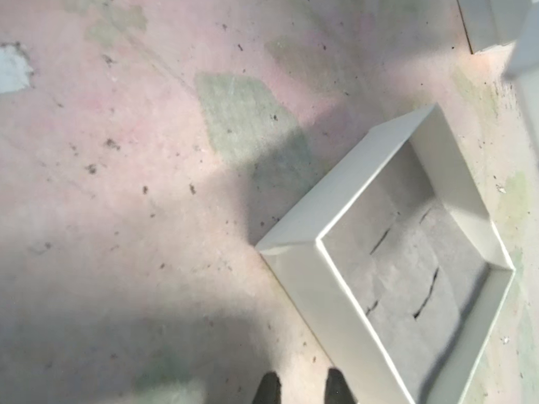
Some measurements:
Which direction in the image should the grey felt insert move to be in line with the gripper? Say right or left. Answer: Left
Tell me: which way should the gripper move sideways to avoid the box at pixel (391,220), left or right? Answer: Left
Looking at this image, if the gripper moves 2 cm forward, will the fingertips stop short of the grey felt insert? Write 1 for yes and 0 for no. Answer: 1
